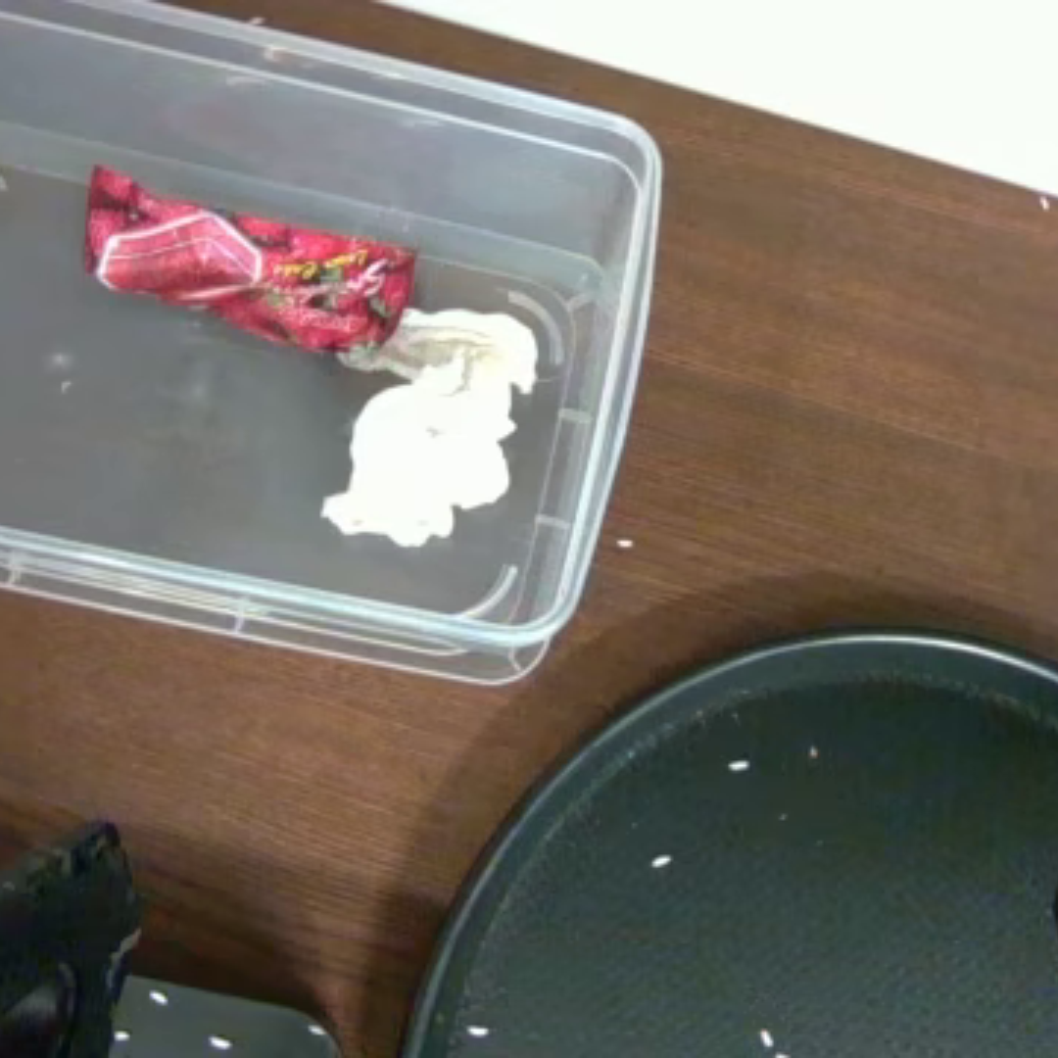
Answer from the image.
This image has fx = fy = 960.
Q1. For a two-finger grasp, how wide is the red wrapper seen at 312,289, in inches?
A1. ~1.7in.

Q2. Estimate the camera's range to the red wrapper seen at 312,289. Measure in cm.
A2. ~38.1cm.

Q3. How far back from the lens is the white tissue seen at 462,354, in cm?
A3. ~37.2cm.

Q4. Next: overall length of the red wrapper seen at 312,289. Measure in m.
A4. ~0.133m.

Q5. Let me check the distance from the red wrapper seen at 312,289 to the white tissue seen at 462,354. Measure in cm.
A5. ~6.8cm.

